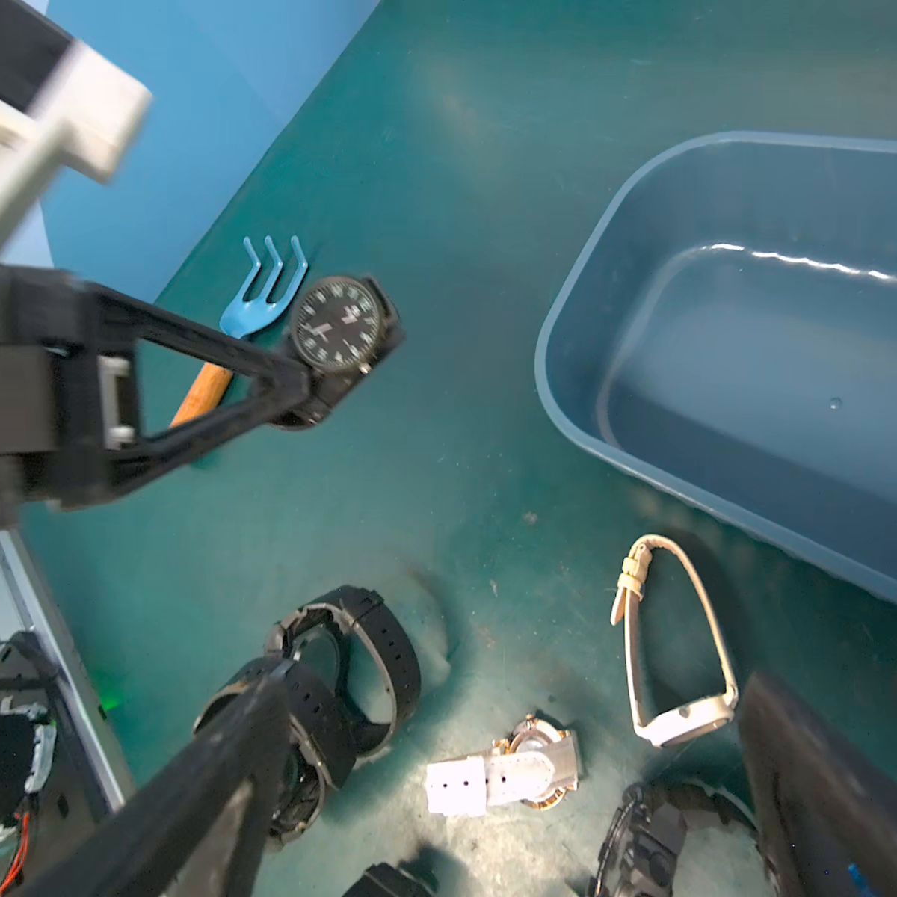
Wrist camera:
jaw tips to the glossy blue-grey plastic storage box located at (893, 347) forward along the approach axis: 6.7 in
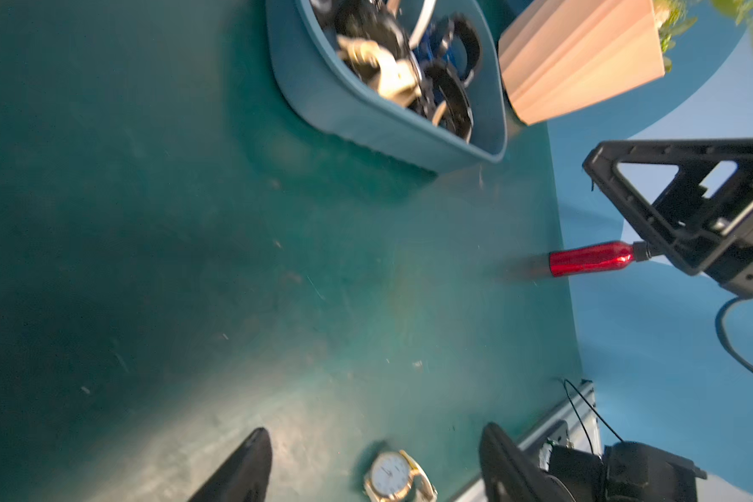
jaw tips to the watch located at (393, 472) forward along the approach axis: 2.2 in
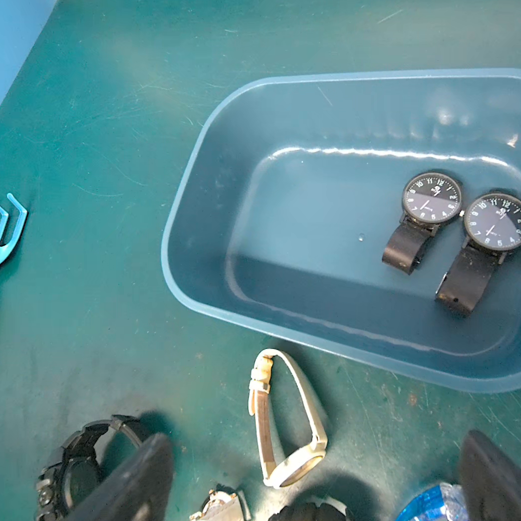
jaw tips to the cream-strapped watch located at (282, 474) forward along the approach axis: 2.5 in
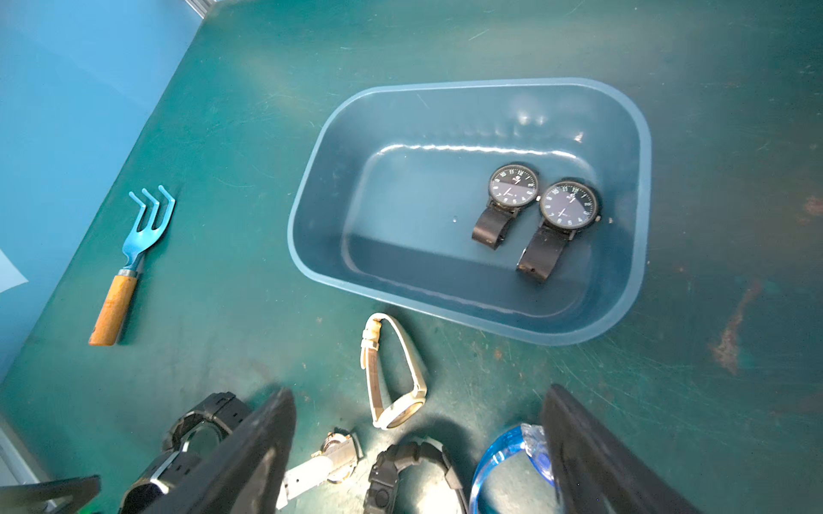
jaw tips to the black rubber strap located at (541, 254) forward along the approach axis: 4.9 in
